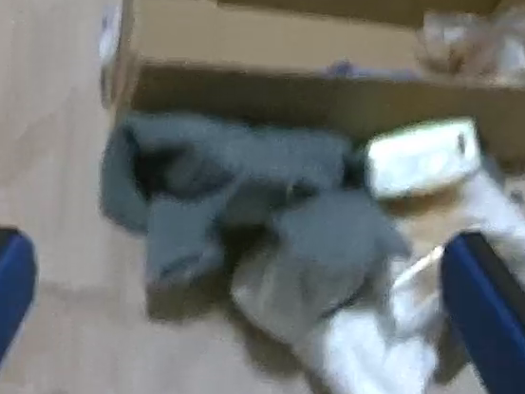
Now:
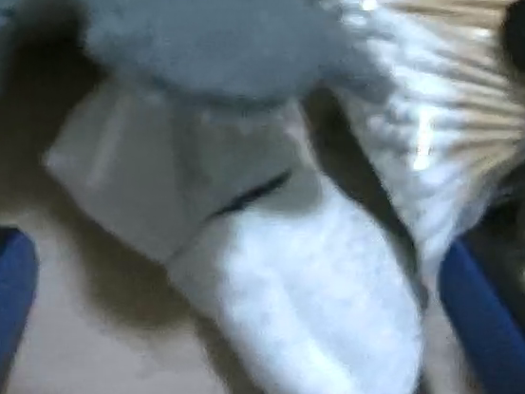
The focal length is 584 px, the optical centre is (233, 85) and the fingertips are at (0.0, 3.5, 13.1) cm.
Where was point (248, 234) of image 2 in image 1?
[337, 326]
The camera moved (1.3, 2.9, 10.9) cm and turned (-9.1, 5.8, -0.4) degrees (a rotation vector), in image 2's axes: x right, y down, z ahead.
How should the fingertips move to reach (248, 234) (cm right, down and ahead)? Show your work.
Match in image 1: (337, 326)
Lens distortion: too large to triangulate
Estimated depth ≈ 10.1 cm
Right of the camera = (x - centre x) · depth / focal length = (248 - 233) · 10.1 / 584 = 0.3 cm
Down from the camera = (y - centre y) · depth / focal length = (234 - 85) · 10.1 / 584 = 2.6 cm
Offset = (right, down, depth) - fingertips = (0.3, 2.6, 10.1) - (0.0, 3.5, 13.1) = (0.3, -0.9, -3.0) cm
Between the fingers? maybe
